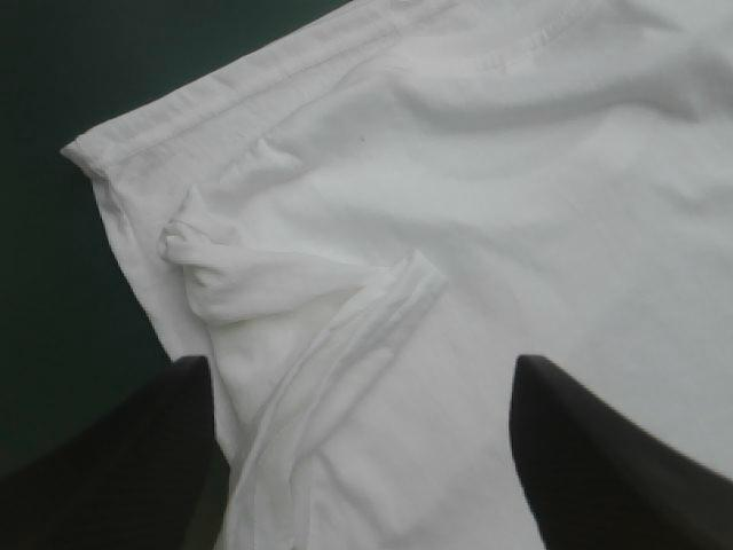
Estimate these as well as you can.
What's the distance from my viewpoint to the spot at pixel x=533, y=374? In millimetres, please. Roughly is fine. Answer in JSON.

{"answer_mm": 106}

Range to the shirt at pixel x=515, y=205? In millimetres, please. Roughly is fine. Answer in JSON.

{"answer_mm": 297}

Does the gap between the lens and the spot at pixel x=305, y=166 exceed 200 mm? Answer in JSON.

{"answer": true}

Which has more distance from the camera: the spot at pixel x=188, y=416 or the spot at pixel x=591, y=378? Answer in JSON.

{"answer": "spot at pixel x=591, y=378"}

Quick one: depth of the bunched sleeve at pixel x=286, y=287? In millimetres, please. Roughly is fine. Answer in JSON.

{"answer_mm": 269}

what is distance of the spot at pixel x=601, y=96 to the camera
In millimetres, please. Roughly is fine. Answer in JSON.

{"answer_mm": 308}

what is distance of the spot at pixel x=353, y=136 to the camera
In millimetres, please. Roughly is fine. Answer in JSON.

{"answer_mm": 293}

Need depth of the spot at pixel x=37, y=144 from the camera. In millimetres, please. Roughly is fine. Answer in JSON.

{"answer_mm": 287}

